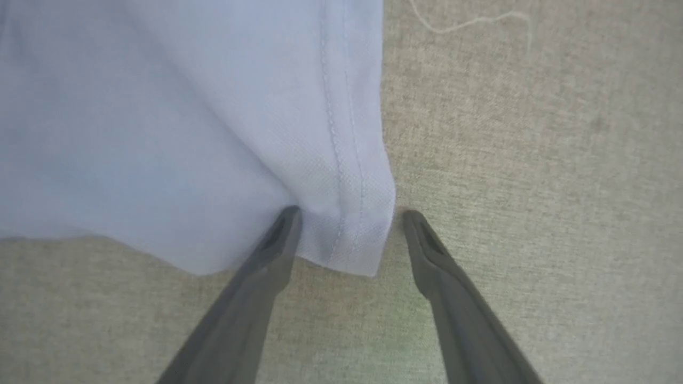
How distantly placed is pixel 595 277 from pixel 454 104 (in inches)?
4.00

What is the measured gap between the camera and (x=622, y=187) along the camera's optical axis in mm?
106

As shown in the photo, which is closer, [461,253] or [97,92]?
[97,92]

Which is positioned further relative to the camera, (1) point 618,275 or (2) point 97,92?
(1) point 618,275

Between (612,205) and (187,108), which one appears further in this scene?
(612,205)

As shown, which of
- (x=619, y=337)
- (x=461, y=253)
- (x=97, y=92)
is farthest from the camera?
(x=619, y=337)

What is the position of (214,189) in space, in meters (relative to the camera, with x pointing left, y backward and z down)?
(0.043, -0.089, -0.001)

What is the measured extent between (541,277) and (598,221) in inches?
1.33

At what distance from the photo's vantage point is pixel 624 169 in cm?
10.4

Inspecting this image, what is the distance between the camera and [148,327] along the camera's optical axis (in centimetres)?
9.4

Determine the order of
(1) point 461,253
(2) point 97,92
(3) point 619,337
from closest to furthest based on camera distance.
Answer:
(2) point 97,92, (1) point 461,253, (3) point 619,337

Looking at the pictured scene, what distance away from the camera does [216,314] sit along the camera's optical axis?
0.197 feet

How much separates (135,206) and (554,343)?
17.8 cm

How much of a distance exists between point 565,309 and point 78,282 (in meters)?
0.195

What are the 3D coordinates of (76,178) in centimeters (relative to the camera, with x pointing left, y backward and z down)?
(8.6, -8.1, -0.4)

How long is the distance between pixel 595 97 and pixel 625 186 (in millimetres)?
41

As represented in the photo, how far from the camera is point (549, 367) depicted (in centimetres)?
11.7

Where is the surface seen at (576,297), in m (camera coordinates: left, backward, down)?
(-0.103, -0.113, 0.047)

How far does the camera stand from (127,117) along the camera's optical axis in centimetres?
8.0

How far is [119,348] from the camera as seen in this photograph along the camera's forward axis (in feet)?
0.309

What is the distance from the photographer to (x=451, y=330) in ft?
0.217

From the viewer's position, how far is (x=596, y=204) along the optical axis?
0.105 meters

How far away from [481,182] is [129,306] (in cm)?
13.6
